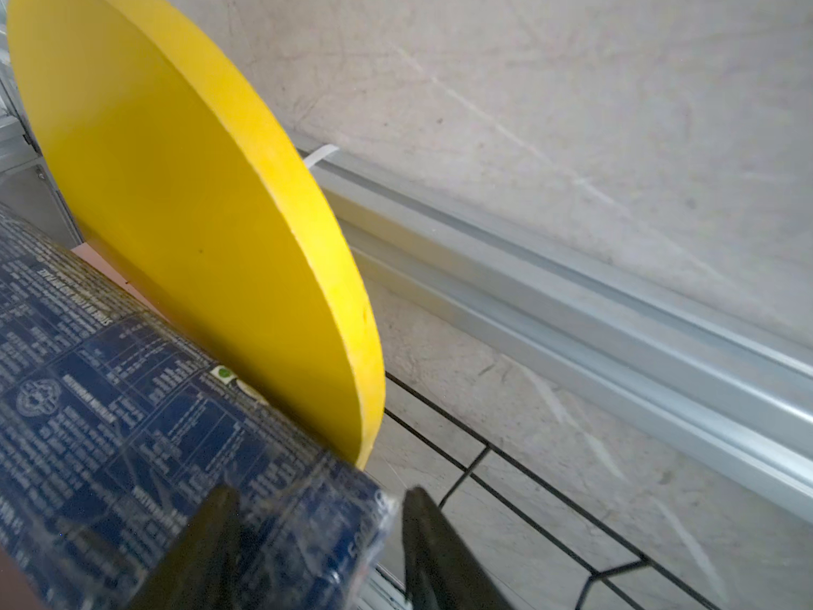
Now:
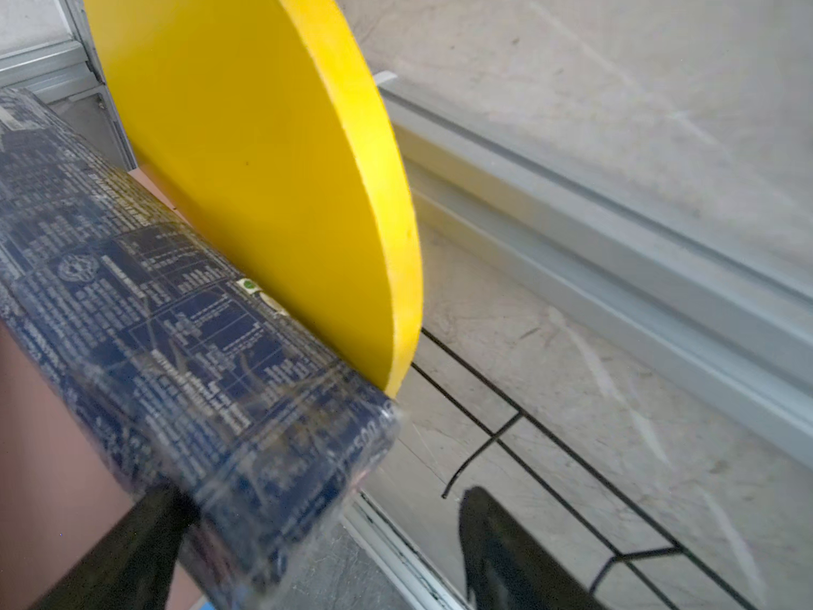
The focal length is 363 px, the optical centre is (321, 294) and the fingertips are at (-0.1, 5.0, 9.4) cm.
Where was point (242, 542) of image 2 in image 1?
out of view
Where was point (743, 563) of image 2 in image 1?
[702, 563]
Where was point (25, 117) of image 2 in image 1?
out of view
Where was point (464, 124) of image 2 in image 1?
[403, 191]
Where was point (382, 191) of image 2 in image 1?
[336, 286]
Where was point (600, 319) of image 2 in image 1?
[543, 361]
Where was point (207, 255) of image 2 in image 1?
[176, 346]
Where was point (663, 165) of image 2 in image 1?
[577, 221]
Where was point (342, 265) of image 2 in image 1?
[304, 349]
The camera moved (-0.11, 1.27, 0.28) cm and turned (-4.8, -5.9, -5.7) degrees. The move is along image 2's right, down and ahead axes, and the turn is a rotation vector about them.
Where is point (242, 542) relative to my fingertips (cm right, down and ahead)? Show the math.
In image 1: out of view, so can't triangulate
Depth ≈ 7.8 cm
Right of the camera ≈ -1.7 cm
Down from the camera ≈ 5.0 cm
From the fingertips = (right, down, depth) - fingertips = (-1.7, 5.0, 7.8) - (-0.1, 5.0, 9.4) = (-1.6, 0.0, -1.6) cm
Would the fingertips close on that exact spot? yes
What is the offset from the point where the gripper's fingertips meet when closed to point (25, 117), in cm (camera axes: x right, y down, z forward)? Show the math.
In image 1: out of view, so can't triangulate
Depth ≈ 17.3 cm
Right of the camera ≈ -14.1 cm
Down from the camera ≈ -7.9 cm
From the fingertips = (right, down, depth) - fingertips = (-14.1, -7.9, 17.3) - (-0.1, 5.0, 9.4) = (-14.0, -12.9, 7.9) cm
Would the fingertips close on that exact spot? no
